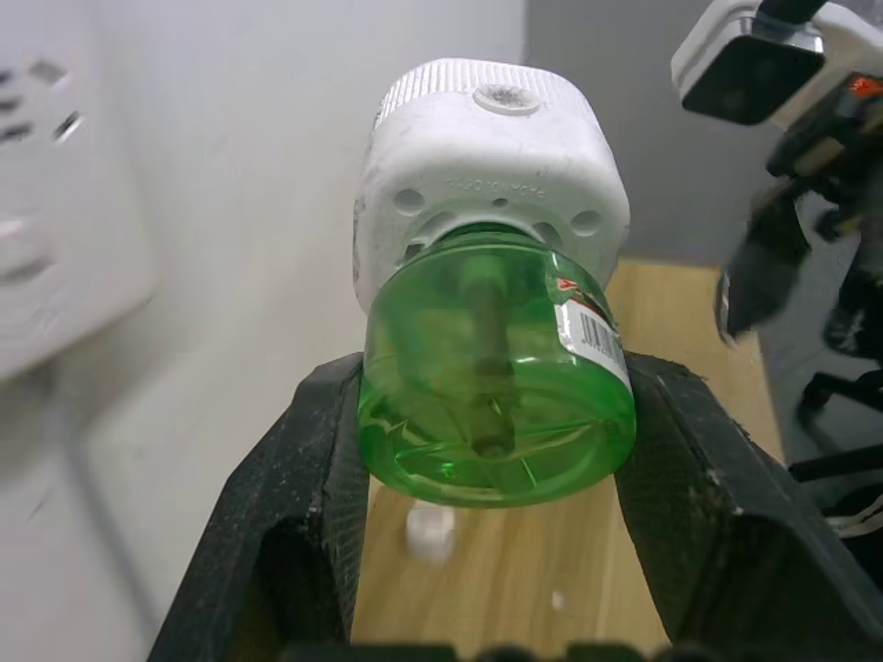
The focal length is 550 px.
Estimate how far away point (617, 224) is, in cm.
9.9
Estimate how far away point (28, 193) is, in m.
0.15
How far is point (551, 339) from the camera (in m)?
0.07
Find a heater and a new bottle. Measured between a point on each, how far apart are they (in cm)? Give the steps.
Heater: at (489, 146), depth ≈ 8.9 cm
New bottle: at (494, 388), depth ≈ 7.2 cm
Difference in the image plane ≈ 3.7 cm
Depth difference = 8.9 - 7.2 = 1.7 cm
Total distance = √(difference in the image plane² + depth difference²) = √(3.7² + 1.7²) = 4.1 cm
